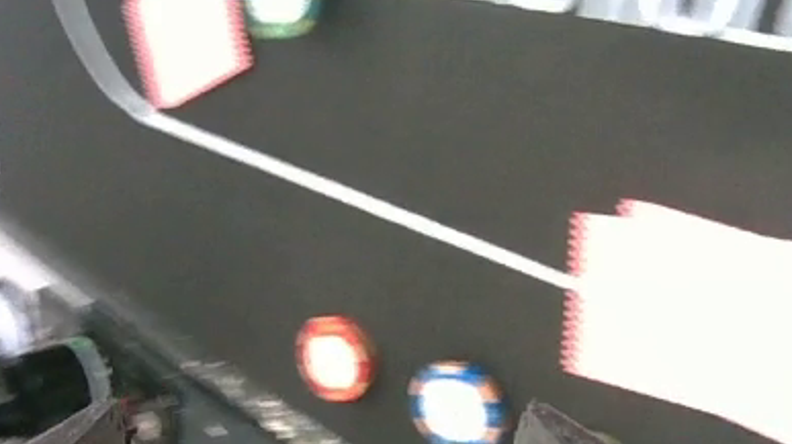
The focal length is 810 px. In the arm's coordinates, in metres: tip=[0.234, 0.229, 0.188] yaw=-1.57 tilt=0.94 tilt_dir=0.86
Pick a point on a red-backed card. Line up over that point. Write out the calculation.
Red-backed card: at (183, 13)
Going straight down, the gripper lands at: (705, 263)
Gap right in the picture ≈ -0.289 m
Gap up in the picture ≈ 0.087 m
Picture right, in the arm's axes = (cos(yaw), sin(yaw)) = (cos(-1.57), sin(-1.57)) = (0.001, -1.000)
Picture up, in the arm's axes = (-sin(yaw), cos(yaw)) = (1.000, 0.001)
Move = gap right × picture right + gap up × picture up = -0.289 × (0.001, -1.000) + 0.087 × (1.000, 0.001) = (0.087, 0.289) m
Goal = tip + move = (0.234, 0.229) + (0.087, 0.289) = (0.321, 0.518) m
Distance to move = √(0.087² + 0.289²) = 0.302 m
Lined up to begin with (within 0.02 m)? 0.302 ≥ 0.02, so no
